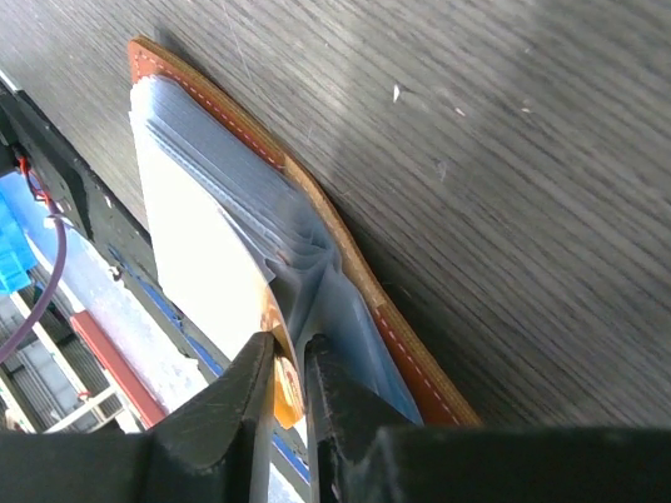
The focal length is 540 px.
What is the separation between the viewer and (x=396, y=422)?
3.37 inches

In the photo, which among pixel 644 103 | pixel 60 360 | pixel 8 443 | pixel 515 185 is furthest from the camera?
pixel 60 360

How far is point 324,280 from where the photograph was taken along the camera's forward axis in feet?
0.406

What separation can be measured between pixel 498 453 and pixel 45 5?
235 millimetres

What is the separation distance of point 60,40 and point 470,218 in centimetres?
19.4

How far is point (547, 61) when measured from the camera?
0.241 feet

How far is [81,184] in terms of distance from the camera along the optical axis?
319 millimetres

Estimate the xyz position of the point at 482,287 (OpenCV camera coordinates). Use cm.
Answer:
(2.8, 0.7, 10.6)

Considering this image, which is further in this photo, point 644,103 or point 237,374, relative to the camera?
point 237,374

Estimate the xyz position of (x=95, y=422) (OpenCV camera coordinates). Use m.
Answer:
(-1.596, 1.137, 3.442)

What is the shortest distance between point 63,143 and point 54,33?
10.4 centimetres

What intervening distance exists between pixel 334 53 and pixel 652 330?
0.070m

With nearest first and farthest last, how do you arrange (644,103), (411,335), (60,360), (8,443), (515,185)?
1. (8,443)
2. (644,103)
3. (515,185)
4. (411,335)
5. (60,360)

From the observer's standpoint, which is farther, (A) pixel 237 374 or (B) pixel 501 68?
(A) pixel 237 374

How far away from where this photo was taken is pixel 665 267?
76mm

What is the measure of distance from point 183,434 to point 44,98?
27.2cm

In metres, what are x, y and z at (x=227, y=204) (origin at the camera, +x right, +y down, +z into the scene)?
(-0.026, -0.011, 0.128)

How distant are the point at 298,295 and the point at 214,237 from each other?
1.24 inches

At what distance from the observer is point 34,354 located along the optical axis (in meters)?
3.495

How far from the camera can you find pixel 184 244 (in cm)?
16.0

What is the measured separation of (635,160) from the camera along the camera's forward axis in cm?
7.2

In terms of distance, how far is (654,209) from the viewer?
0.241 ft

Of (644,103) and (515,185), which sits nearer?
(644,103)
